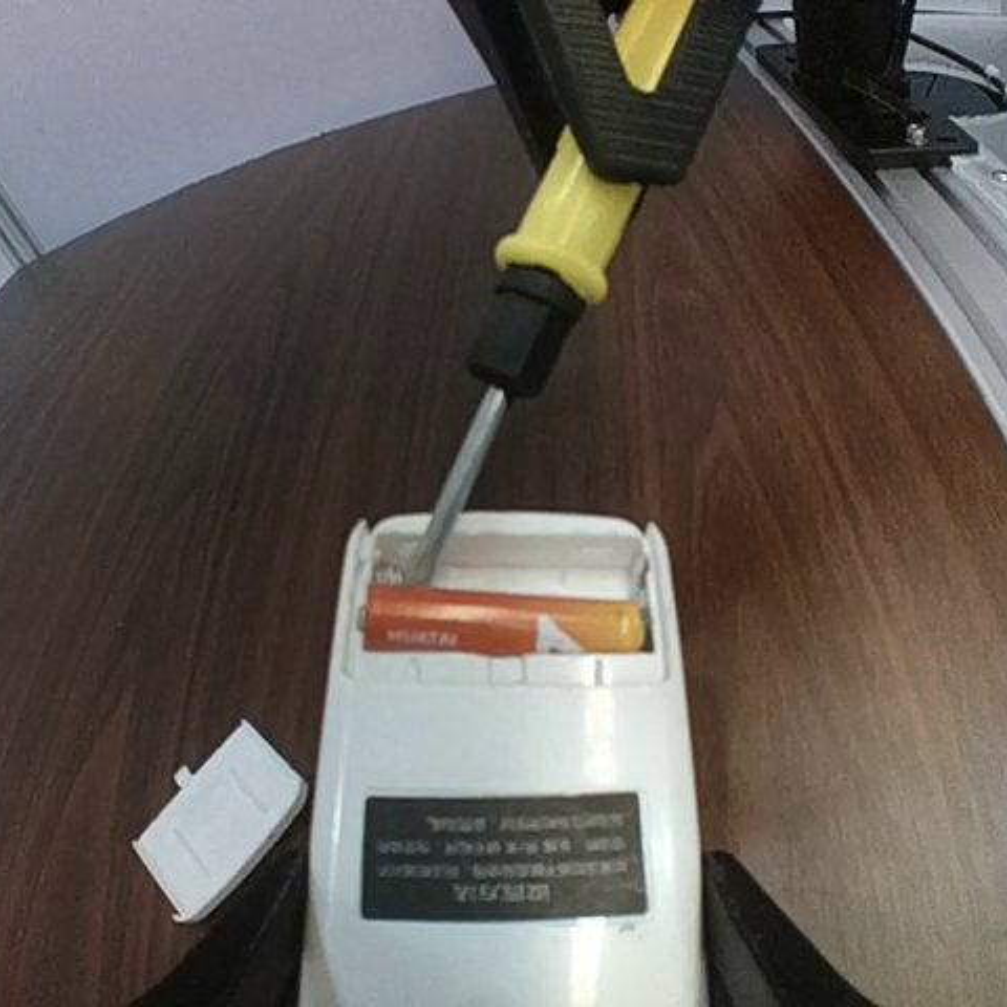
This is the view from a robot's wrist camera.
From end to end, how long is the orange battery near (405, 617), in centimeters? 4.3 cm, roughly.
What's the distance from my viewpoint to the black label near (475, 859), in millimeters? The camera is 84 mm from the black label near (475, 859).
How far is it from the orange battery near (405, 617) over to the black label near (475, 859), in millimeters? About 38 mm apart.
